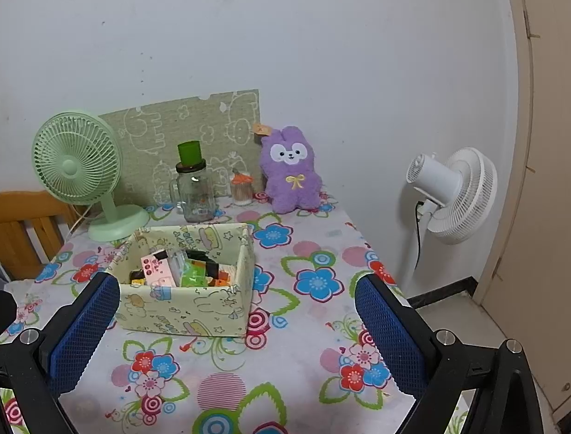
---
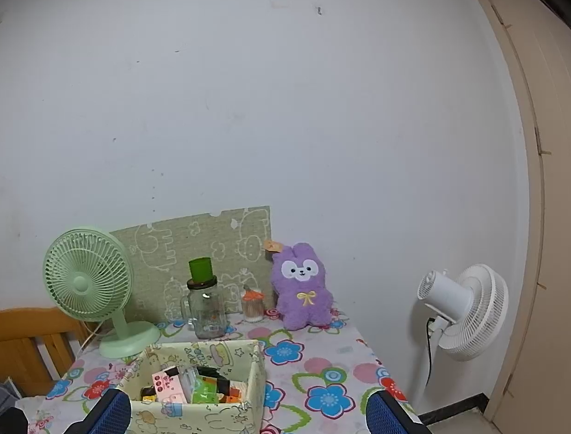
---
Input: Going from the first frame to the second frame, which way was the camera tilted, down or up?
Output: up
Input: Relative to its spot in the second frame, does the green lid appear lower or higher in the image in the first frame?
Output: higher
